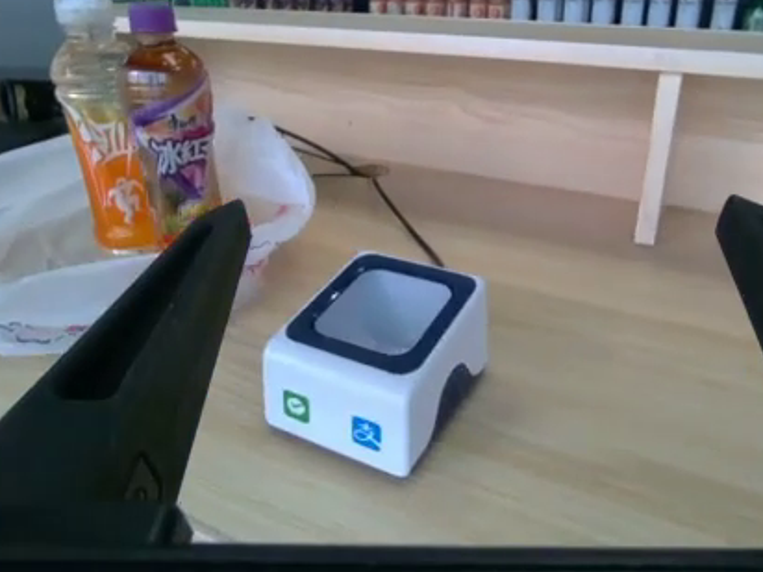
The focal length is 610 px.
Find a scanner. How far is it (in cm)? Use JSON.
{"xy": [378, 363], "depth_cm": 31.8}
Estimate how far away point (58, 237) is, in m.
0.575
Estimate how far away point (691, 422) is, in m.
0.357
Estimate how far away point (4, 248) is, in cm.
53.3
